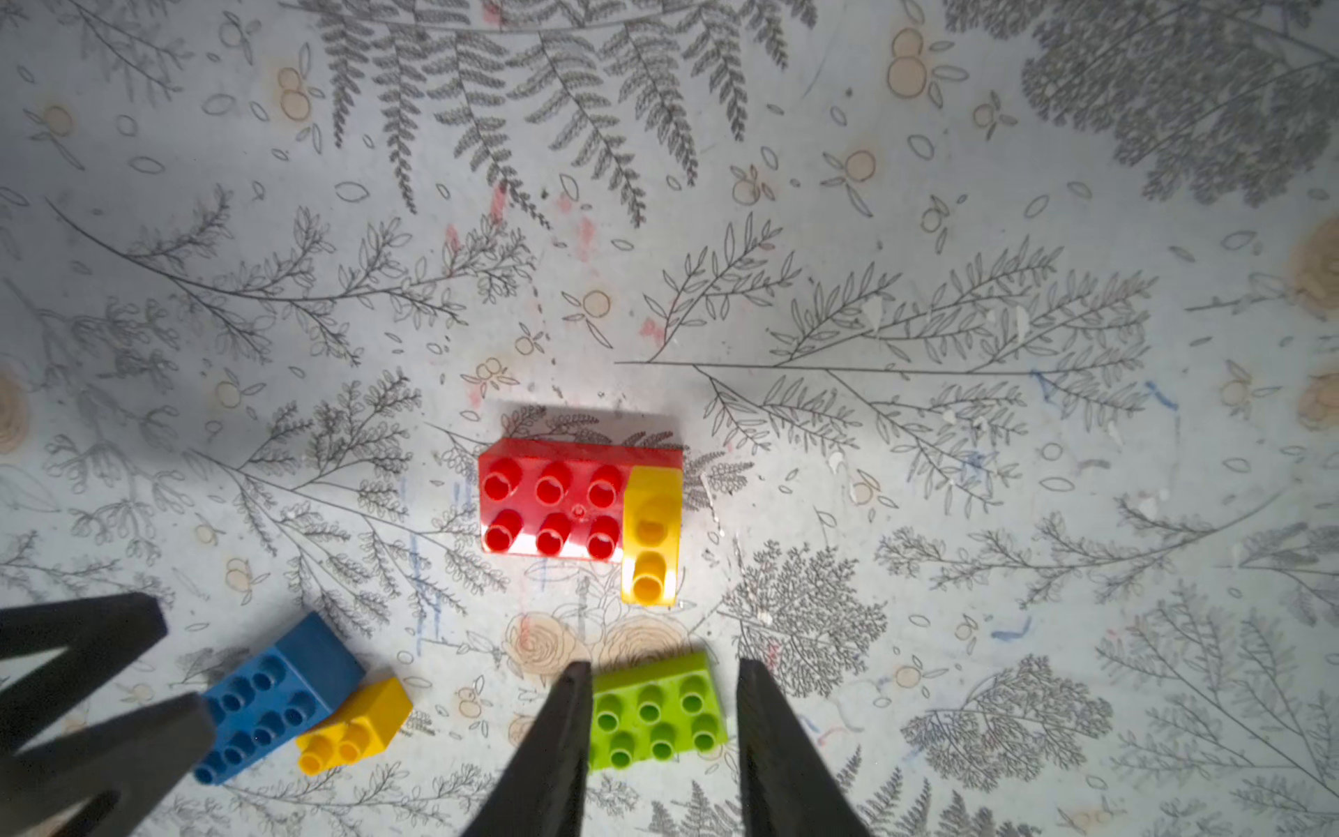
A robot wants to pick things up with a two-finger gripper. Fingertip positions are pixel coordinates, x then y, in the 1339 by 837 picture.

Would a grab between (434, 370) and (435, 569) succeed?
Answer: No

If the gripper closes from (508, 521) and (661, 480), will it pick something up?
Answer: No

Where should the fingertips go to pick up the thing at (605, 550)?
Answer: [[582, 416], [584, 578]]

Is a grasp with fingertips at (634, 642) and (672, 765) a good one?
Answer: Yes

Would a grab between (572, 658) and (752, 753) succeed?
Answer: Yes

